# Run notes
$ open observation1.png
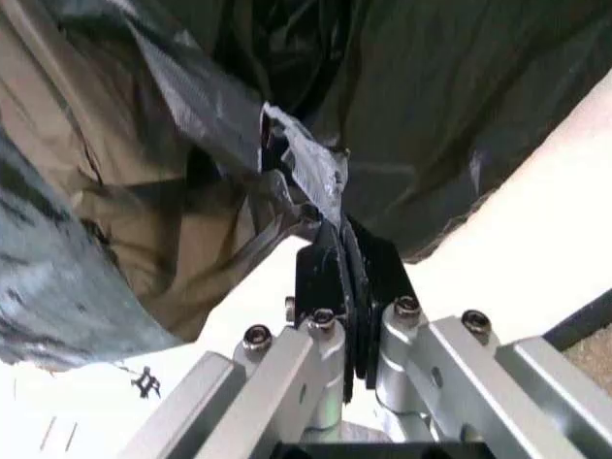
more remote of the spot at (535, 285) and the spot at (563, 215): The spot at (535, 285)
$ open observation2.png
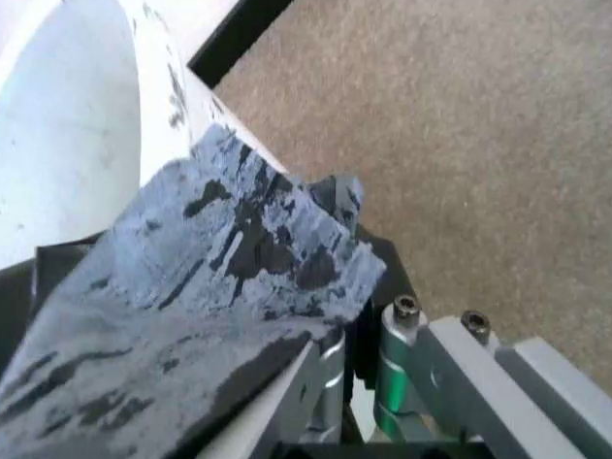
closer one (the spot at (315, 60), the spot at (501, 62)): The spot at (501, 62)
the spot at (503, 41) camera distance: 29 cm
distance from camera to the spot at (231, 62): 49 cm
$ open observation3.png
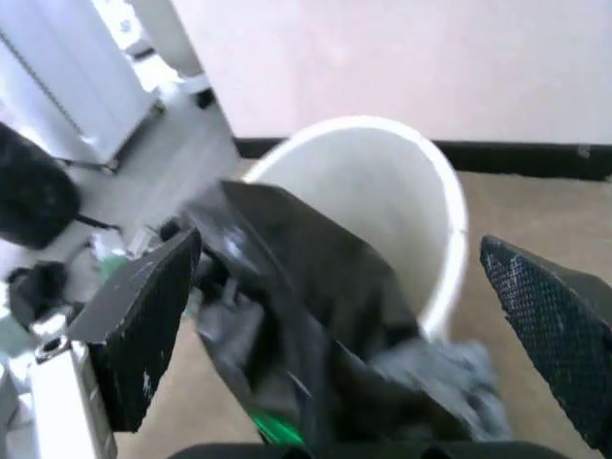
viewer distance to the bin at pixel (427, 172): 30 cm
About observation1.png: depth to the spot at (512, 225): 36 cm
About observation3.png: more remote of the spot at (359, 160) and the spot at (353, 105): The spot at (353, 105)
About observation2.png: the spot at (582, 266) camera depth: 23 cm
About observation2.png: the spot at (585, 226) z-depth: 23 cm
